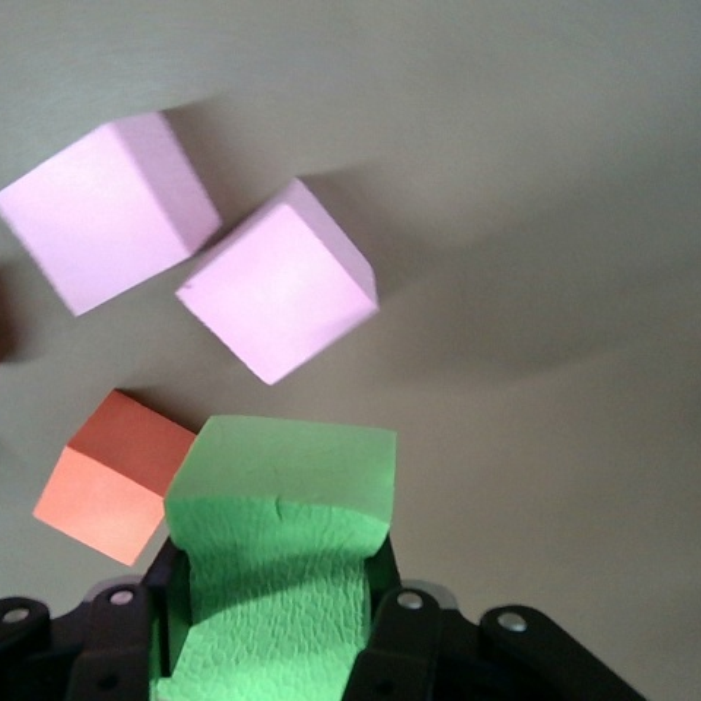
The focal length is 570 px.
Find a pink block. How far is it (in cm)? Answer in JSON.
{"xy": [114, 211], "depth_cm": 22.8}
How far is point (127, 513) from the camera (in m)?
0.304
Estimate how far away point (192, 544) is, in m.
0.142
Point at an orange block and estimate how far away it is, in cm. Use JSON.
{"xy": [117, 466], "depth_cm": 29.7}
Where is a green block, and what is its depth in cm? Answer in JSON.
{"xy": [279, 504], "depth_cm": 13.8}
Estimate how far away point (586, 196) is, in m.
0.270
